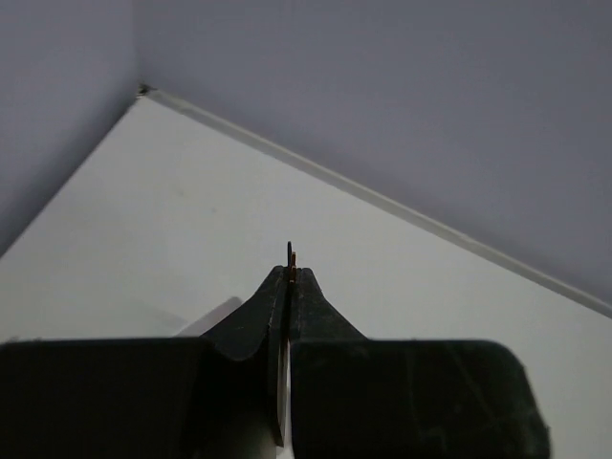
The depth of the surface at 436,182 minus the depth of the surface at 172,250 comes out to 12 cm.
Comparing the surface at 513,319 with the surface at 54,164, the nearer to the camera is the surface at 54,164.
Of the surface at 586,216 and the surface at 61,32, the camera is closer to the surface at 61,32.
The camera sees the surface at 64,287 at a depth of 42 cm.
